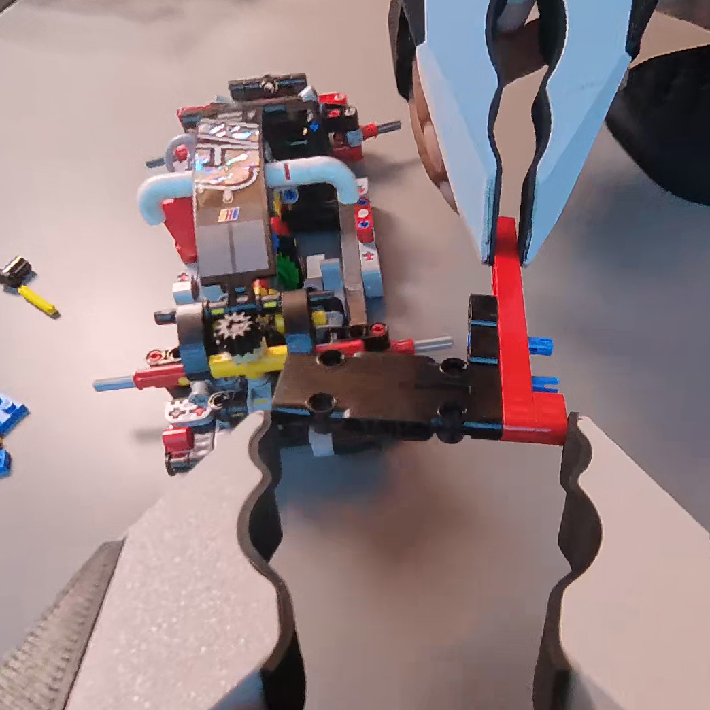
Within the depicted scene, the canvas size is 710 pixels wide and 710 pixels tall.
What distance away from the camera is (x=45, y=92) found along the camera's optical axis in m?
0.423

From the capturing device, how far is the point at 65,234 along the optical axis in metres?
0.317

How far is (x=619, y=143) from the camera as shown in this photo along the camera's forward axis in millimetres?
319

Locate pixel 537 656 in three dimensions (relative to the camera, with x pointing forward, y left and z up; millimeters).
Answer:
(143, -55, -91)

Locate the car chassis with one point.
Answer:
(264, 280)

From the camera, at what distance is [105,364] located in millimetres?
251

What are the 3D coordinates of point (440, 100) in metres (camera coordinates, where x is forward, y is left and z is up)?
(0.184, -0.029, 0.072)

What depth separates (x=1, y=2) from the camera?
530mm

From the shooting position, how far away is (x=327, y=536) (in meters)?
0.183

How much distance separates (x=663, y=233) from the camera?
0.873 feet

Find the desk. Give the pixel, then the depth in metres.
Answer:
(688, 379), 0.207 metres

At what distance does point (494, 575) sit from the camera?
0.538 feet
